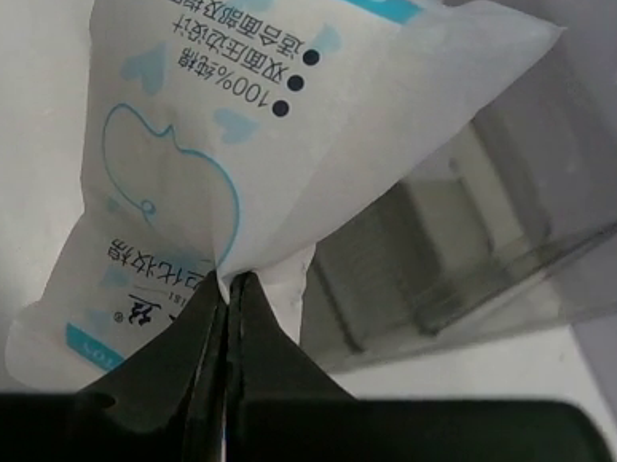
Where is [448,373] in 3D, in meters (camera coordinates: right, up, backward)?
(0.100, -0.103, -0.461)

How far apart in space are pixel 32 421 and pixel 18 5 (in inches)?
16.80

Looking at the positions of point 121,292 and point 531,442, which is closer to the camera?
point 531,442

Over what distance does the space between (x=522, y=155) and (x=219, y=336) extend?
34.7 cm

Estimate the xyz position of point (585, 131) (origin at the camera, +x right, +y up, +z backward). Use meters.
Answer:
(0.164, 0.059, -0.382)

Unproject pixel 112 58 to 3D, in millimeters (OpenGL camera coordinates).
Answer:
(-42, 37, -131)

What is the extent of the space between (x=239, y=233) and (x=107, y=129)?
39mm

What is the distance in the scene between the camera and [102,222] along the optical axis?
0.152 m

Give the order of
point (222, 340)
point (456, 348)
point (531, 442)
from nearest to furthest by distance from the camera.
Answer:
point (531, 442), point (222, 340), point (456, 348)

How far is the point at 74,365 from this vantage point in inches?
6.50

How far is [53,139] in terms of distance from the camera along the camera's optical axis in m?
0.372

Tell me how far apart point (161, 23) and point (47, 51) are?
306 mm

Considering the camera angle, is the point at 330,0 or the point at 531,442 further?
the point at 330,0

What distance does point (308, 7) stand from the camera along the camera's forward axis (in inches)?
4.76

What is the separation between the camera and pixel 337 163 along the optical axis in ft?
0.413

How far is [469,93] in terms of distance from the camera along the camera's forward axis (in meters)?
0.127

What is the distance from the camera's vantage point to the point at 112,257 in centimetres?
15.4

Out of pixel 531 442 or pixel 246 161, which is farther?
pixel 246 161

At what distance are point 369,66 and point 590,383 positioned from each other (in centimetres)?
48.6

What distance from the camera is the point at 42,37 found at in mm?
390

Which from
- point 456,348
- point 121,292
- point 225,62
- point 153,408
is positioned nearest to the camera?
point 153,408

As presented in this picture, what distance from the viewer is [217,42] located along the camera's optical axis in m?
0.123

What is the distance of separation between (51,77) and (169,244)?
0.960 ft
